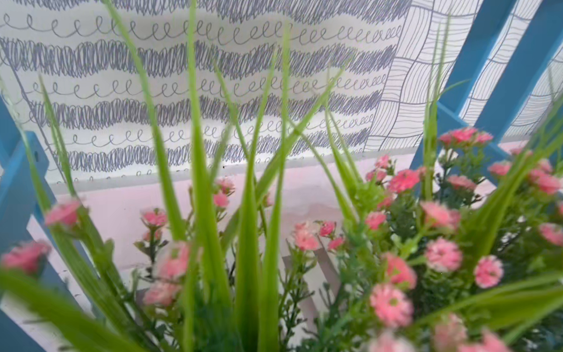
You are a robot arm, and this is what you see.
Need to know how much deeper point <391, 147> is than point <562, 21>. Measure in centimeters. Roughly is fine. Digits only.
33

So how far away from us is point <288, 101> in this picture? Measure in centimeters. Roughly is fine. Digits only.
39

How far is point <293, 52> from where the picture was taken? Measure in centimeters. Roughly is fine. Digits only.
35

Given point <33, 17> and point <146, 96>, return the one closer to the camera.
point <33, 17>

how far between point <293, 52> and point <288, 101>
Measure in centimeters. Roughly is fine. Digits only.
6

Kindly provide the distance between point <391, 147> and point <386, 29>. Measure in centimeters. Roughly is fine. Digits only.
18

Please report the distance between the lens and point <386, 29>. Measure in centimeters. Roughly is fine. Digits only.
37

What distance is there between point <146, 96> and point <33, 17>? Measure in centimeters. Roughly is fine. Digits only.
10

